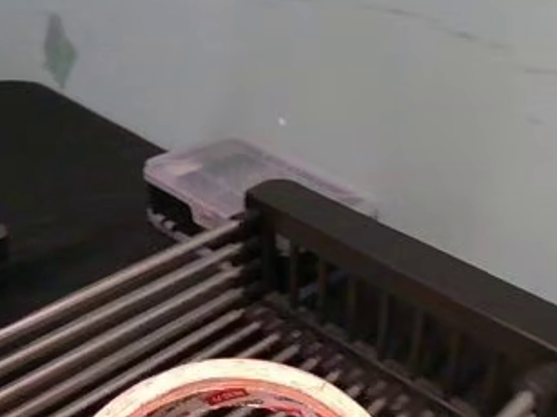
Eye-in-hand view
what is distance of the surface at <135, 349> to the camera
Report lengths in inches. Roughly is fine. Approx. 16 inches.
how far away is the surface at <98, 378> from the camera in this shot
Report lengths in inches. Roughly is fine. Approx. 15 inches.
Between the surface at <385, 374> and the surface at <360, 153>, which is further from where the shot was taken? The surface at <360, 153>.
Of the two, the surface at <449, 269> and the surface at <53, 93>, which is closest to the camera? The surface at <449, 269>.
